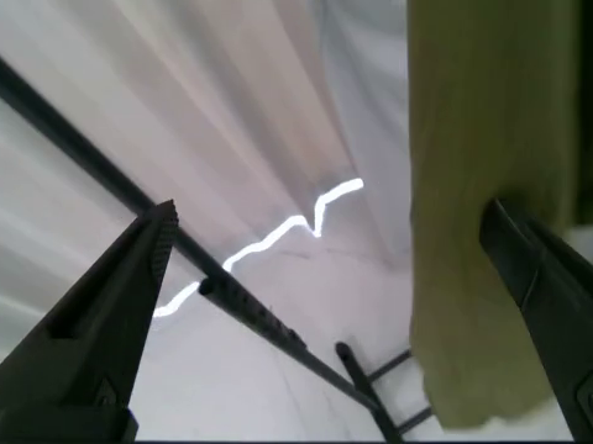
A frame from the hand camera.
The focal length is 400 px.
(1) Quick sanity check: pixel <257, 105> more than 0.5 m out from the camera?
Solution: yep
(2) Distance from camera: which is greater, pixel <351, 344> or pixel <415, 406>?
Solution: pixel <351, 344>
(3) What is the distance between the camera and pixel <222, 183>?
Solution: ~1.28 m
